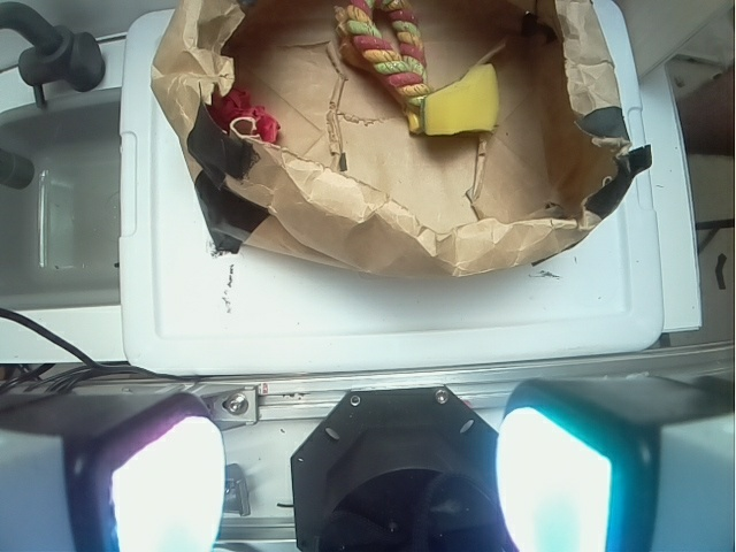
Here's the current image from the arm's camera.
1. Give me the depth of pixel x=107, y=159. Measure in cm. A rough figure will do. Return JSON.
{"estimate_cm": 31}
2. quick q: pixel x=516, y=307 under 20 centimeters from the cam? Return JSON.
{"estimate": false}
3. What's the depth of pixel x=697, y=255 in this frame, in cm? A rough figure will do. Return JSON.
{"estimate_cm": 28}
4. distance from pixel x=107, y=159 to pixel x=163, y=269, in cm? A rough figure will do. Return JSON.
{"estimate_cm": 11}
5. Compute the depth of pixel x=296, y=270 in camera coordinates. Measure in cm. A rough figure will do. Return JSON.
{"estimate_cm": 28}
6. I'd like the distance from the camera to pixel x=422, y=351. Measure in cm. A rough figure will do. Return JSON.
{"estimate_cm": 28}
